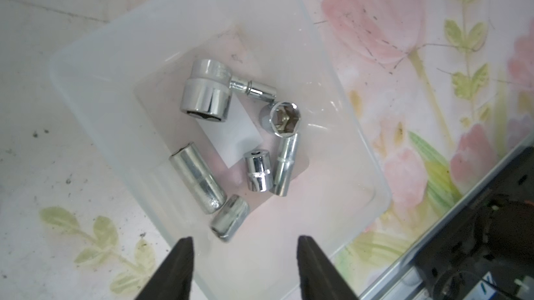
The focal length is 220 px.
**The distance from the gripper fingertips to the chrome socket located at (233, 214) is what?
(A) 12 cm
(B) 6 cm**
B

**How far left/right must the TCP travel to sit in line with the short socket located at (256, 159)? No need to be exact.**
1 cm right

**Along the gripper's forward direction, how far do the fingertips have left to the short socket located at (256, 159)?
(A) 12 cm
(B) 7 cm
(C) 21 cm
(D) 37 cm**
B

